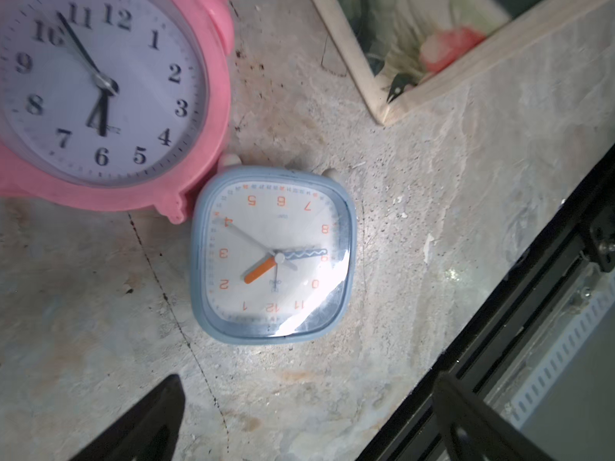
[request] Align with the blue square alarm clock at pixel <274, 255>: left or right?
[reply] Left
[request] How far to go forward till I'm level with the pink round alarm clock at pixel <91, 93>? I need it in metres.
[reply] About 0.072 metres
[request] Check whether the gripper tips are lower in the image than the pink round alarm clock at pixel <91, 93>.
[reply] Yes
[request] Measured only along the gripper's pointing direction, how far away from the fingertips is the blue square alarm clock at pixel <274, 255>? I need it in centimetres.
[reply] About 6.3 centimetres
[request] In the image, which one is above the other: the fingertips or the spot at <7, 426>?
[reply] The fingertips
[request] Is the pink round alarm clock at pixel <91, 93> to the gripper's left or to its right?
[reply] Left
